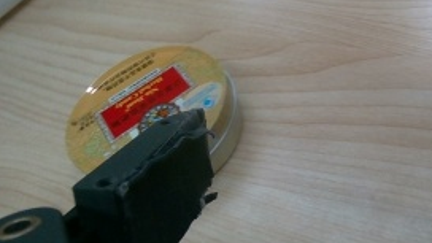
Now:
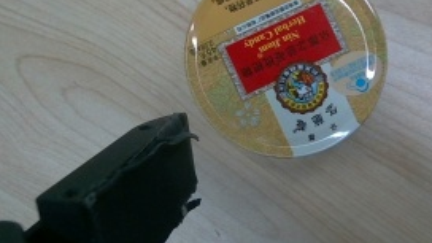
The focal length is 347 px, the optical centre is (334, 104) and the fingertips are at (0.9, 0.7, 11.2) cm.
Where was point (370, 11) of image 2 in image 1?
[211, 59]
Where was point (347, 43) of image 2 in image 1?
[194, 82]
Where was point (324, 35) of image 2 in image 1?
[177, 83]
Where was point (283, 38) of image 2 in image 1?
[146, 94]
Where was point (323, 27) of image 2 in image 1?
[175, 78]
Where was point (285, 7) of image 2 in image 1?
[147, 76]
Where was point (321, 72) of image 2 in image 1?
[175, 105]
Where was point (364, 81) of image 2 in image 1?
[210, 101]
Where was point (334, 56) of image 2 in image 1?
[185, 92]
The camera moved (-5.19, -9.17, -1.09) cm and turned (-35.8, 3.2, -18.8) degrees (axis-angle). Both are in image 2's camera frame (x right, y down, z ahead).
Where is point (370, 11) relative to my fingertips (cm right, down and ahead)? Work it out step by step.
Same point in image 1: (211, 59)
Lens distortion: small
Without the rotation = (211, 59) rotated by (35.8, -3.2, 18.8) degrees = (209, -292)
Disparity in y = -292 - 11 = -303 px
Pixels from centre = -292 - 104 = -396 px
Depth = (focal length × move down - pixels from centre × move ahead) / disparity = (347 × (-9.17) - (-396) × (-1.09)) / (-303) = (-3181.99 - 431.64) / (-303) = -3613.63 / (-303) = 11.9 cm
Right of the camera = (x - centre x) × depth / focal length = (370 - 334) × 11.9 / 347 = 1.2 cm
Down from the camera = (y - centre y) × depth / focal length = (11 - 104) × 11.9 / 347 = -3.2 cm
Offset = (right, down, depth) - fingertips = (1.2, -3.2, 11.9) - (0.9, 0.7, 11.2) = (0.3, -3.9, 0.7) cm
Between the fingers? no
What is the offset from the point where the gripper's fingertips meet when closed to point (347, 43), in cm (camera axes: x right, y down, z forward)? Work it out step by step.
Same point in image 1: (194, 82)
Lens distortion: small
Without the rotation = (194, 82) rotated by (35.8, -3.2, 18.8) degrees = (181, -258)
Disparity in y = -258 - 43 = -301 px
Pixels from centre = -258 - 104 = -362 px
Depth = (focal length × move down - pixels from centre × move ahead) / disparity = (347 × (-9.17) - (-362) × (-1.09)) / (-301) = (-3181.99 - 394.58) / (-301) = -3576.57 / (-301) = 11.9 cm
Right of the camera = (x - centre x) × depth / focal length = (347 - 334) × 11.9 / 347 = 0.4 cm
Down from the camera = (y - centre y) × depth / focal length = (43 - 104) × 11.9 / 347 = -2.1 cm
Offset = (right, down, depth) - fingertips = (0.4, -2.1, 11.9) - (0.9, 0.7, 11.2) = (-0.5, -2.8, 0.7) cm
Between the fingers? no
